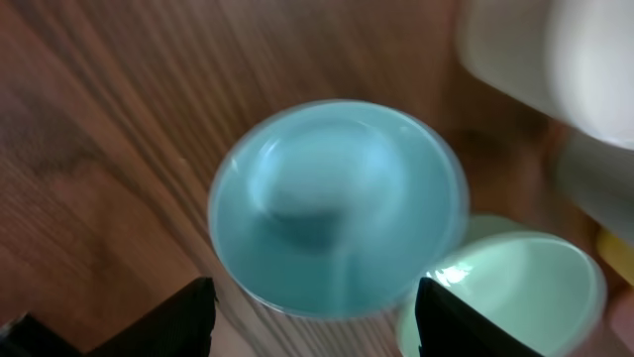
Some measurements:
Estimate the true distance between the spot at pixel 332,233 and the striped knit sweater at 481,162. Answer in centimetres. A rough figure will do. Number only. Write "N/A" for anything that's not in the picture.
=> N/A
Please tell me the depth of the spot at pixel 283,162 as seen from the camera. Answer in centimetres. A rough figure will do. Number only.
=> 19
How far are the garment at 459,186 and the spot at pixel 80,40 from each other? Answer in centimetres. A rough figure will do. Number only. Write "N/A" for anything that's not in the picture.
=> N/A
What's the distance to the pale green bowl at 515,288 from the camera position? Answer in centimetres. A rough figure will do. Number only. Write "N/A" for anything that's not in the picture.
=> 24
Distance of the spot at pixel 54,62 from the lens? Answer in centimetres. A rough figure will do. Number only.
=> 16
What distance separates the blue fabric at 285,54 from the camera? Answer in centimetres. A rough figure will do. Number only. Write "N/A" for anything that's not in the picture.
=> N/A
